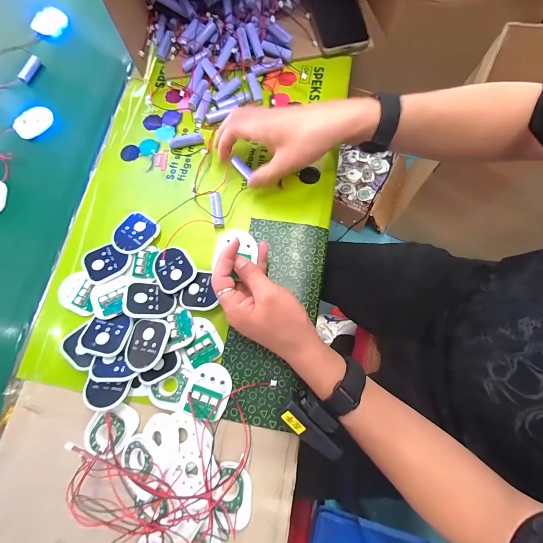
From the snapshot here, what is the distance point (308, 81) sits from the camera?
0.459 m

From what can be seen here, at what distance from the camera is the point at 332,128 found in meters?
0.305

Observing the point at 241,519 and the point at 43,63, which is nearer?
the point at 241,519

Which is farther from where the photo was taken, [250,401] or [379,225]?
[379,225]

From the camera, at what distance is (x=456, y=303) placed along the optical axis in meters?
0.433

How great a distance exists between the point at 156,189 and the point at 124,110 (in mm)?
154

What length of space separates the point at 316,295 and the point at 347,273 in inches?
9.20

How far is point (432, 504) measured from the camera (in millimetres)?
264

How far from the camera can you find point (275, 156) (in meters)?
0.327

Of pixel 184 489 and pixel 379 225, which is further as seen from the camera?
pixel 379 225

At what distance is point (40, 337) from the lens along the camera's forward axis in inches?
14.28

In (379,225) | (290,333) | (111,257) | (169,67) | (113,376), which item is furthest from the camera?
(379,225)

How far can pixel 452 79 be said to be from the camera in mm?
1260

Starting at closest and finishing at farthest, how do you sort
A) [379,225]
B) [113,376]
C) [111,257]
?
[113,376] < [111,257] < [379,225]

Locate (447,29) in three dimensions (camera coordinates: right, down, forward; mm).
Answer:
(630, -866, 1045)

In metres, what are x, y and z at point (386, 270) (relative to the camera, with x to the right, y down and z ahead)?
(0.218, -0.001, 0.553)

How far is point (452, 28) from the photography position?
103.7 cm

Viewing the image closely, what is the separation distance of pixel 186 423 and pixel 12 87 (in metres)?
0.624

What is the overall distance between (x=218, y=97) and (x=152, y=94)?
10.8 centimetres

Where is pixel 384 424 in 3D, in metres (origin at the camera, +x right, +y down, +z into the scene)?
(0.109, 0.147, 0.281)

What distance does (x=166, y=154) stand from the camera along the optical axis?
1.406 feet

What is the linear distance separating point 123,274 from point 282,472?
0.966ft

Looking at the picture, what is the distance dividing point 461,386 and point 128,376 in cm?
41.7
